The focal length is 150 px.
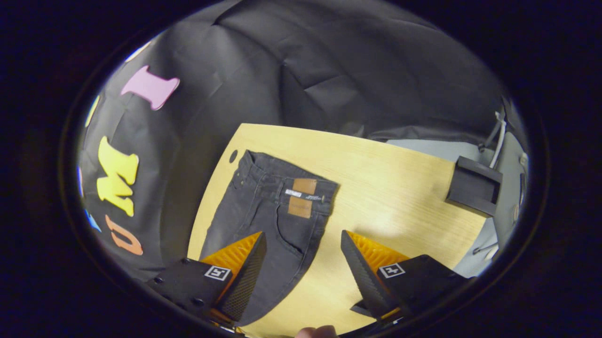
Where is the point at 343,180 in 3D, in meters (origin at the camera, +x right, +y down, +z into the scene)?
(0.058, 0.012, 0.205)

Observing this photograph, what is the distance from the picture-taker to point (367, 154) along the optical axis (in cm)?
19.6

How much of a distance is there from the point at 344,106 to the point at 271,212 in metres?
0.77

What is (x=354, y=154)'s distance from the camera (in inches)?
8.26

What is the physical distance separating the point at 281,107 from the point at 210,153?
0.40 m

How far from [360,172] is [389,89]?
68.2cm

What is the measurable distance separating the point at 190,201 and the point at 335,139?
670mm

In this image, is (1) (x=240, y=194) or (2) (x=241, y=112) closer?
(1) (x=240, y=194)

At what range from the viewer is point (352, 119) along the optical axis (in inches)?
32.40

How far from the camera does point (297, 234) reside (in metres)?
0.20

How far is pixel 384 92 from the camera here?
0.58 m

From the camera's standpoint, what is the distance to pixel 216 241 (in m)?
0.35

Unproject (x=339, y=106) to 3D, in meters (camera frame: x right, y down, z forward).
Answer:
(0.213, -0.423, 0.760)

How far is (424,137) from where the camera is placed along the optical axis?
729mm

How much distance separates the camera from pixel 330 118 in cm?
85.8

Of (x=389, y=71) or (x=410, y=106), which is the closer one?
(x=389, y=71)

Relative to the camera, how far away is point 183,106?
39.6 centimetres

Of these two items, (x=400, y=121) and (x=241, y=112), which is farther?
(x=400, y=121)

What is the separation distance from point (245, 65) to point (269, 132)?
43.8cm

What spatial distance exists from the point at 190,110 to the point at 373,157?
635 millimetres

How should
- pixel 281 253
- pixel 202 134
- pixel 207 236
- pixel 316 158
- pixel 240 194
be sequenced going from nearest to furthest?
pixel 281 253 → pixel 316 158 → pixel 240 194 → pixel 207 236 → pixel 202 134

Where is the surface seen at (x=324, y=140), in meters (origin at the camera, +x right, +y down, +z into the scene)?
(0.040, -0.064, 0.254)

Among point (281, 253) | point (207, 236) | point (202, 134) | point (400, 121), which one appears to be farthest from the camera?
point (400, 121)
